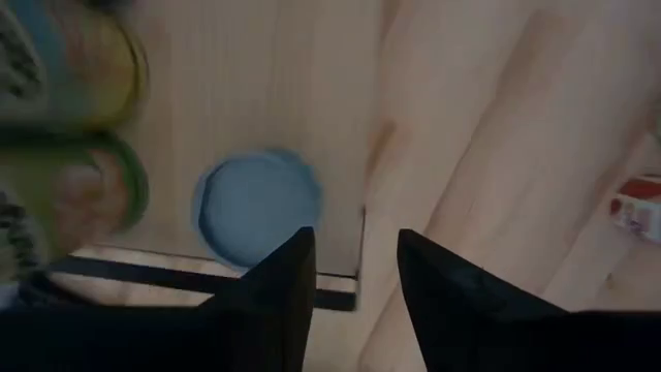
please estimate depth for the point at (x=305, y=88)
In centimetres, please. Around 18.4 centimetres.
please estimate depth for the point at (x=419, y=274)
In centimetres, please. Around 8.6 centimetres.
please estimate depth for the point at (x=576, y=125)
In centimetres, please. Around 30.7 centimetres.
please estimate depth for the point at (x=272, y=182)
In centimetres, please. Around 16.5 centimetres.
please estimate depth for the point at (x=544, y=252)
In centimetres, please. Around 33.4 centimetres.
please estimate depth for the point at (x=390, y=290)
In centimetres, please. Around 35.9 centimetres.
